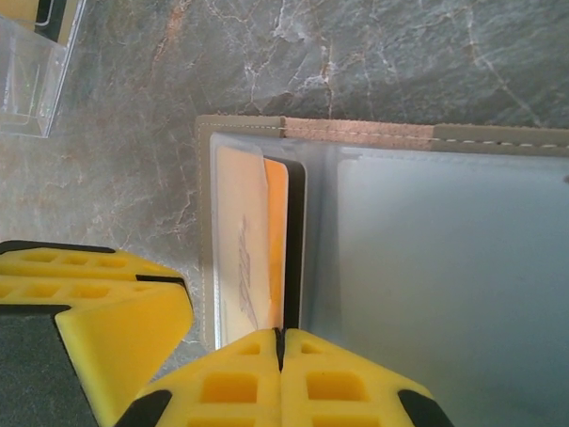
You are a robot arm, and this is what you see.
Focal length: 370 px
Operator: How much further away from here is pixel <299, 249> than pixel <536, 408>, in centimeters? Number only.
Robot: 3.2
Operator: the depth at pixel <308, 403>, in centimeters? Number only.
Robot: 5.9
Operator: I want to know how far pixel <299, 249> is from pixel <104, 11>. Give it in centimeters. Number only.
Robot: 17.9
Operator: quick check: pixel <104, 11> or pixel <14, 229> closer to cam?
Robot: pixel <104, 11>
Operator: What distance separates pixel <28, 44> from the camera, in centimeters? Number only.
Robot: 24.7
Operator: distance camera pixel <5, 375>
Give it in centimeters. Number only.
Robot: 8.6
Operator: Give an estimate of the distance between pixel <536, 408> and pixel <5, 375>. Give it in centimeters. Number only.
Robot: 11.9
